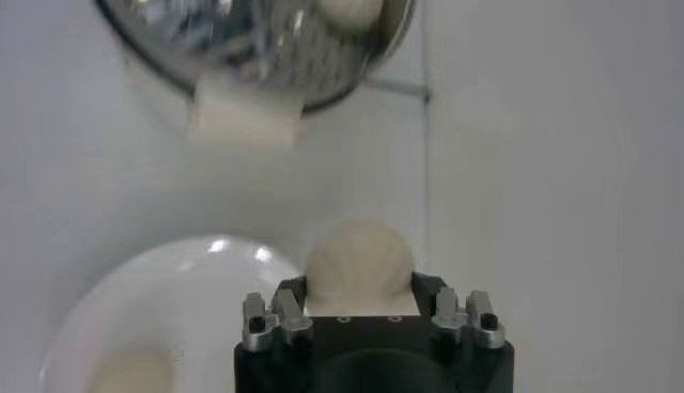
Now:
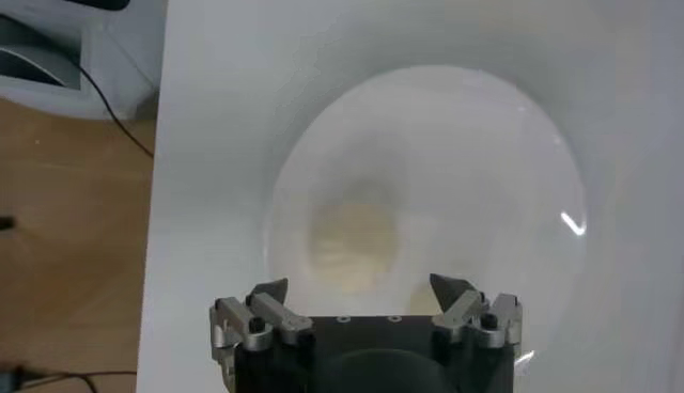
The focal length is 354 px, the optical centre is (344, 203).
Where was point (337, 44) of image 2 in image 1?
[109, 229]
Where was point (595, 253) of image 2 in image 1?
hidden
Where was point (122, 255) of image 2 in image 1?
out of view
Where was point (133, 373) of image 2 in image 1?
out of view
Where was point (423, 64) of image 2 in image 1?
[186, 233]
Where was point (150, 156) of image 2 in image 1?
out of view
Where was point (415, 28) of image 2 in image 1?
[177, 208]
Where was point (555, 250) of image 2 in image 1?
hidden
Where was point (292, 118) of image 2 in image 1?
[70, 291]
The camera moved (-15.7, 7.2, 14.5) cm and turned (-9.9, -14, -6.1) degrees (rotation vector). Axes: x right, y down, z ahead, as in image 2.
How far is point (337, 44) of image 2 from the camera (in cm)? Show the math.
Same point in image 1: (109, 229)
Lens distortion: small
Without the rotation = (109, 229) rotated by (9.9, 14, 6.1) degrees = (219, 150)
Parallax in x = 219 - 337 = -118 px
Pixels from centre = 219 - 344 = -125 px
Depth = (focal length * move right - pixels from centre * move ahead) / parallax = (354 * (-15.7) - (-125) * 14.5) / (-118) = (-5557.8 - (-1812.5)) / (-118) = -3745.3 / (-118) = 31.7 cm
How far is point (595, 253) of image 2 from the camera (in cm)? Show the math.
Same point in image 1: hidden, so can't triangulate
Depth by eye ≈ 38.1 cm
